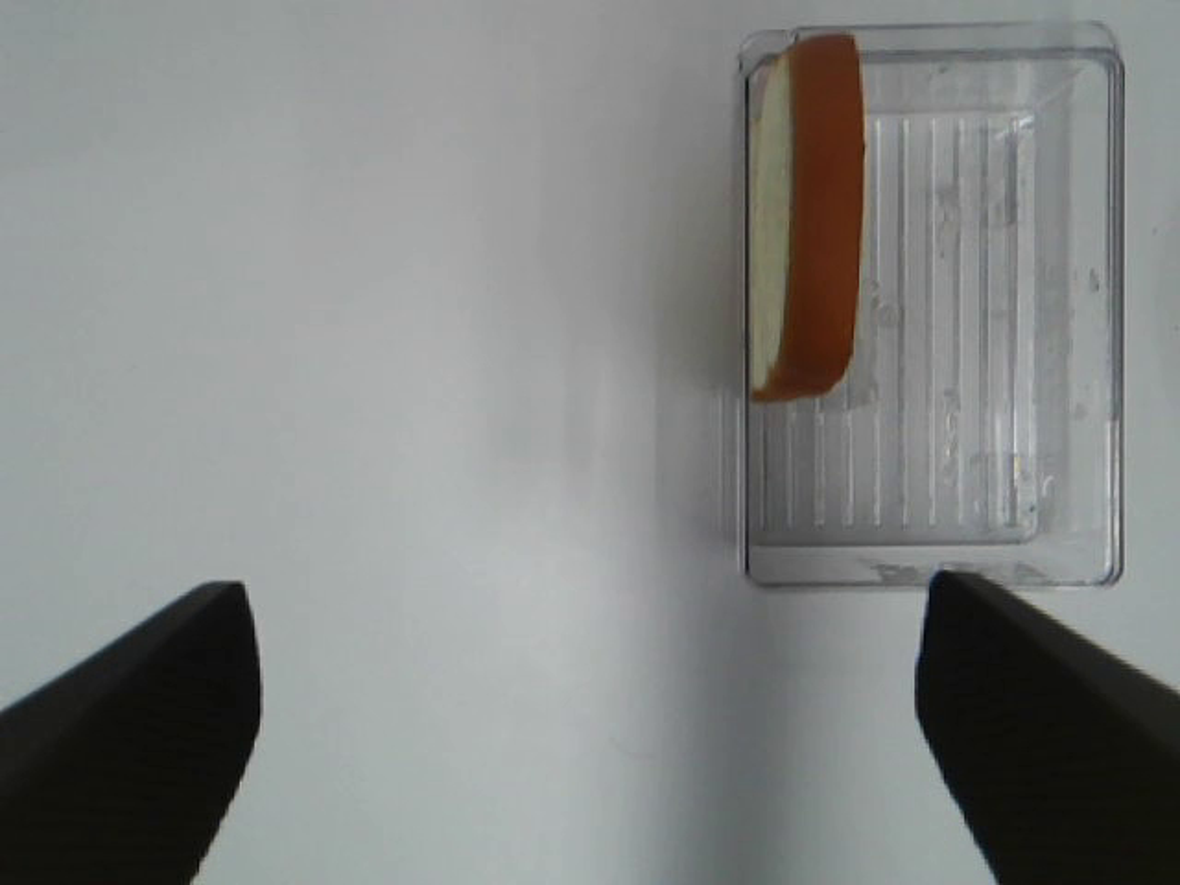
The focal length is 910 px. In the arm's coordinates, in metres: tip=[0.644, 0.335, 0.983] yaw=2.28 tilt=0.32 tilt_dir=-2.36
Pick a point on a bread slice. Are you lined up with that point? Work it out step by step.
Bread slice: pixel (804, 179)
Where the gripper would land: (589, 452)
Gap right in the image ≈ 0.056 m
Gap up in the image ≈ 0.087 m
Image right, in the arm's axes = (cos(yaw), sin(yaw)) = (cos(2.28), sin(2.28)) = (-0.651, 0.759)
Image up, in the arm's axes = (-sin(yaw), cos(yaw)) = (-0.759, -0.651)
Move = gap right * image right + gap up * image up = 0.056 * (-0.651, 0.759) + 0.087 * (-0.759, -0.651) = (-0.102, -0.014) m
Goal = tip + move = (0.644, 0.335) + (-0.102, -0.014) = (0.542, 0.321) m
Distance to move = sqrt((-0.102)^2 + (-0.014)^2) = 0.103 m
Lined up (within 0.02 m)? 0.103 >= 0.02, so no
